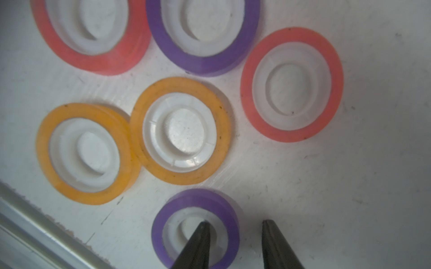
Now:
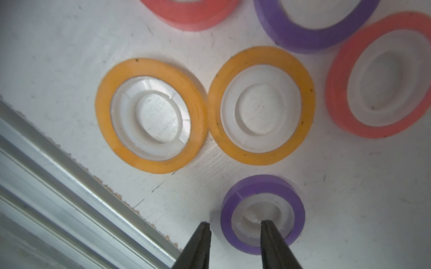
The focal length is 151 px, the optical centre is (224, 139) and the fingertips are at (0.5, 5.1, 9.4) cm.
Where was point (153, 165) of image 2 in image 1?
[93, 197]
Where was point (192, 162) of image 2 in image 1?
[132, 189]
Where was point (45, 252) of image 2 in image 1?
out of view
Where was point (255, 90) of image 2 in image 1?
[178, 115]
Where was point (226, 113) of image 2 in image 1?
[151, 139]
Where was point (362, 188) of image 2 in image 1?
[310, 195]
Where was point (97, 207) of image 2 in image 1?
[51, 246]
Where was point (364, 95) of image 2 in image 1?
[279, 103]
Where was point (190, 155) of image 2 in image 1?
[124, 182]
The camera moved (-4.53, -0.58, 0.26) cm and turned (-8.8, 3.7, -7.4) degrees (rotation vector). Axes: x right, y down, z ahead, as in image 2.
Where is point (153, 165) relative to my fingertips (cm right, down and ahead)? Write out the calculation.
Same point in image 1: (93, 197)
Lens distortion: small
Corrected for the turn = (93, 197) rotated by (8.8, -3.7, 7.4) degrees = (75, 156)
Disparity in x = 75 − 153 = -78 px
Pixels from centre = 75 − 224 = -149 px
Depth = (focal length × move right − pixels from centre × move ahead) ÷ disparity = (151 × (-4.53) − (-149) × 0.26) ÷ (-78) = (-684.03 − (-38.74)) ÷ (-78) = -645.29 ÷ (-78) = 8.3 cm
Right of the camera = (x − centre x) × depth ÷ focal length = (153 − 224) × 8.3 ÷ 151 = -3.9 cm
Down from the camera = (y − centre y) × depth ÷ focal length = (165 − 139) × 8.3 ÷ 151 = 1.4 cm
From the fingertips = (right, down, depth) − fingertips = (-3.9, 1.4, 8.3) − (0.5, 5.1, 9.4) = (-4.4, -3.7, -1.1) cm
Between the fingers? no
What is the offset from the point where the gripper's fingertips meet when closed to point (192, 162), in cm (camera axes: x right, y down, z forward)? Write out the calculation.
Same point in image 1: (132, 189)
Lens distortion: small
Corrected for the turn = (132, 189) rotated by (8.8, -3.7, 7.4) degrees = (117, 153)
Disparity in x = 117 − 192 = -75 px
Pixels from centre = 117 − 224 = -107 px
Depth = (focal length × move right − pixels from centre × move ahead) ÷ disparity = (151 × (-4.53) − (-107) × 0.26) ÷ (-75) = (-684.03 − (-27.82)) ÷ (-75) = -656.21 ÷ (-75) = 8.7 cm
Right of the camera = (x − centre x) × depth ÷ focal length = (192 − 224) × 8.7 ÷ 151 = -1.8 cm
Down from the camera = (y − centre y) × depth ÷ focal length = (162 − 139) × 8.7 ÷ 151 = 1.3 cm
From the fingertips = (right, down, depth) − fingertips = (-1.8, 1.3, 8.7) − (0.5, 5.1, 9.4) = (-2.3, -3.8, -0.7) cm
Between the fingers? no
